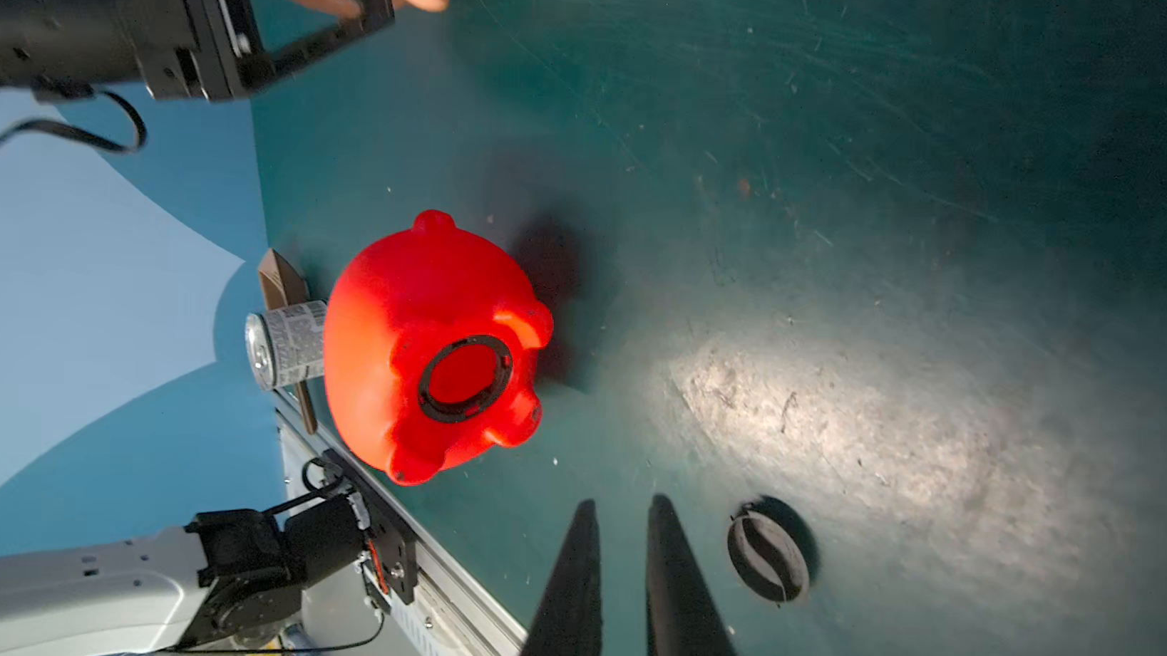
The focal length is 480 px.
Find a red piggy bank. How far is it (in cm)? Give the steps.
Location: (438, 320)
Endpoints: (332, 415), (532, 290)
Size in pixels = √((532 - 332)² + (415 - 290)²) = 236 px
Actual size ≈ 10.7 cm
Depth = focal length · actual size / size in pixels = 480 · 10.7 / 236 = 21.8 cm
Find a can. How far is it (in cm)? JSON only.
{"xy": [286, 330], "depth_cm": 46.1}
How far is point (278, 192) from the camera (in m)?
0.559
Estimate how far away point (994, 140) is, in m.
0.135
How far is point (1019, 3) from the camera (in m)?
0.128
